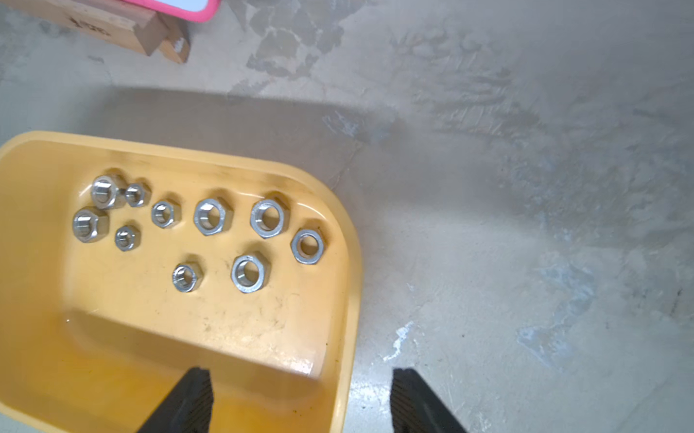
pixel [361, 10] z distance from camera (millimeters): 221
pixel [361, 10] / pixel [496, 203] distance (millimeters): 146
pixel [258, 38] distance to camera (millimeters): 228
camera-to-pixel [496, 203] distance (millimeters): 216
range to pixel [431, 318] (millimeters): 220
